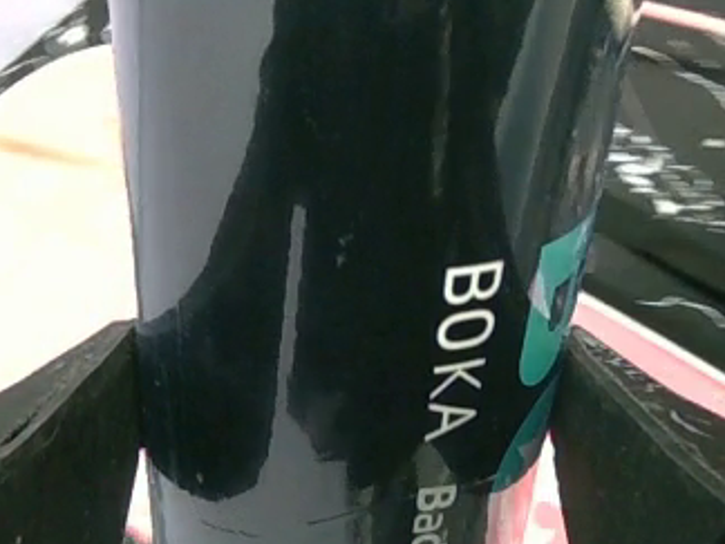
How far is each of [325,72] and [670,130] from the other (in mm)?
344

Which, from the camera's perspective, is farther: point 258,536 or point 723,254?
point 723,254

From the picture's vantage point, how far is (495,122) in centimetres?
9.5

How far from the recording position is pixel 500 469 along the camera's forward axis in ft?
0.401

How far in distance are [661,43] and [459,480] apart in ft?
1.167

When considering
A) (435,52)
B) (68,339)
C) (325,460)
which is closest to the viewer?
(435,52)

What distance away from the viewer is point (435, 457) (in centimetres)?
11.6

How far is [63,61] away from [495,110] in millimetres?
530

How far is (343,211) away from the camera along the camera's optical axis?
3.82 inches

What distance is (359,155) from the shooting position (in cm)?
9.4

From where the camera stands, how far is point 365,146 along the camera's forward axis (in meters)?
0.093

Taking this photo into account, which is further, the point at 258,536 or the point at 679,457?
the point at 258,536

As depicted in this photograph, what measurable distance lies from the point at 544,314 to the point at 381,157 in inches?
1.39

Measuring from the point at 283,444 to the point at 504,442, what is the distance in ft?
0.099

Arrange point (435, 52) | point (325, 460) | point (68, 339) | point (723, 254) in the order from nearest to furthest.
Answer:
1. point (435, 52)
2. point (325, 460)
3. point (723, 254)
4. point (68, 339)

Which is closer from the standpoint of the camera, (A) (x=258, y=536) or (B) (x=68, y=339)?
(A) (x=258, y=536)

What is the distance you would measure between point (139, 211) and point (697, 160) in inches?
12.98

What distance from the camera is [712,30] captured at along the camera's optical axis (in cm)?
41.2

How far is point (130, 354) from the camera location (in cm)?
12.1

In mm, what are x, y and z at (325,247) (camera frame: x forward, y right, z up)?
(99, -4, 3)

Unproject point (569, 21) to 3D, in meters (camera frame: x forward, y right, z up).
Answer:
(0.093, 0.022, 0.027)

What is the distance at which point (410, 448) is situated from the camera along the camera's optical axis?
0.374ft

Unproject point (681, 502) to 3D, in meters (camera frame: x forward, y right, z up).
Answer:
(0.077, 0.028, -0.020)
